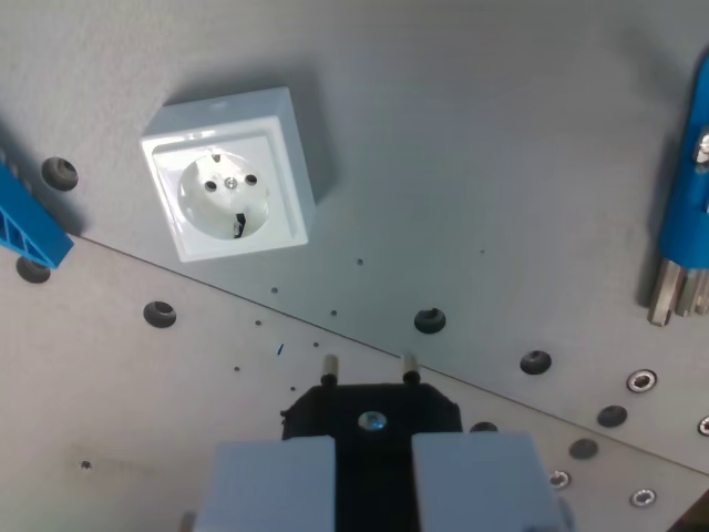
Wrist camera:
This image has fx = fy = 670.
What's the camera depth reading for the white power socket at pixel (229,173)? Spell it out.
three hundred six millimetres
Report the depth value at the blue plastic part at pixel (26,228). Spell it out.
three hundred twenty-four millimetres
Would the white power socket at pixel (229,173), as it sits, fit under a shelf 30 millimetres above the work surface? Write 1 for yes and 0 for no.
0
